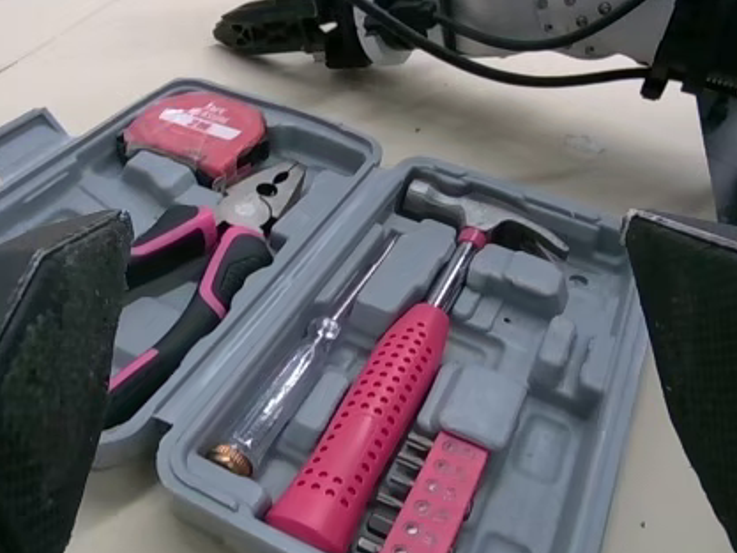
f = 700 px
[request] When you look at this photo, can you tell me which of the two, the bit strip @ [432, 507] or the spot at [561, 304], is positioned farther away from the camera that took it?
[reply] the spot at [561, 304]
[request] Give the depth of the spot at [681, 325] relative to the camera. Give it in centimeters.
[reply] about 8.6cm
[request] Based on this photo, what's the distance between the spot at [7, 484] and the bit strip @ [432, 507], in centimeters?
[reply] about 14.1cm
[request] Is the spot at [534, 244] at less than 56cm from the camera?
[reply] yep
